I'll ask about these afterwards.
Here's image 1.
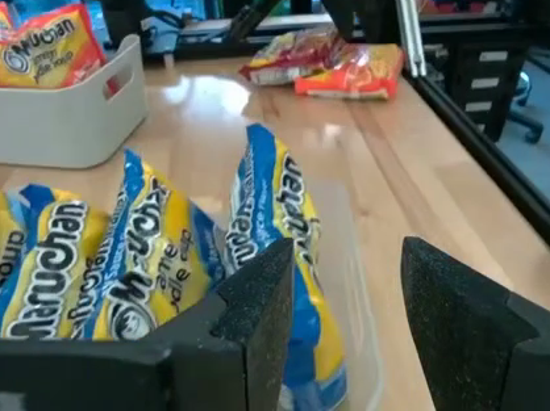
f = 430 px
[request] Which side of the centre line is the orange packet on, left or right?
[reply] right
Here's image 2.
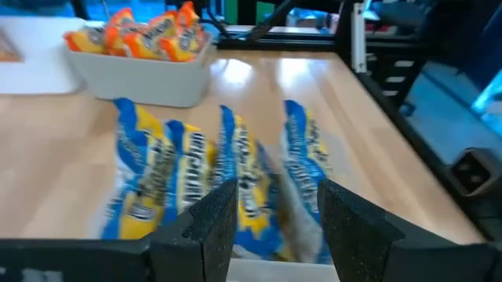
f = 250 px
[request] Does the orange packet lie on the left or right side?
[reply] left
